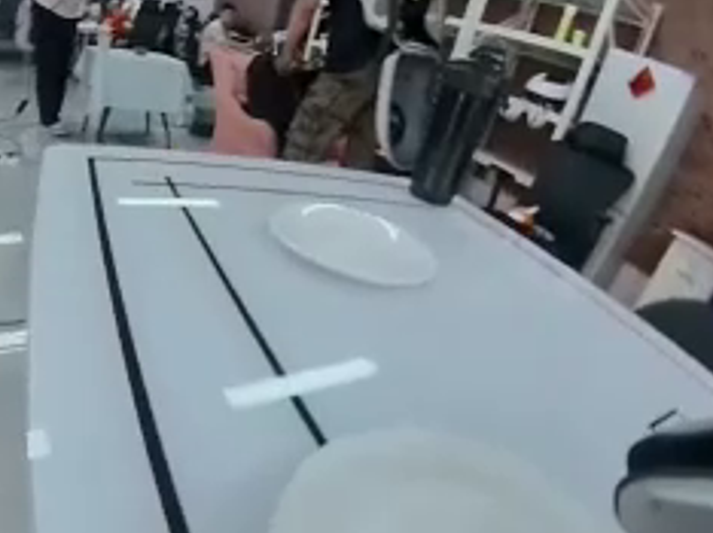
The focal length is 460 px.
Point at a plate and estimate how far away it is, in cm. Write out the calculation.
Position in the image: (339, 239)
Edges: (275, 217), (434, 270)
Size in the image = √((434 − 275)² + (270 − 217)²) = 168 px
True size ≈ 15.1 cm
Distance from the camera = focal length × true size / size in the image = 460 × 15.1 / 168 = 41.3 cm
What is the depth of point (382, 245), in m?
0.428
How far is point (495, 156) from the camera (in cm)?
332.1
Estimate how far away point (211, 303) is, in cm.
28.5
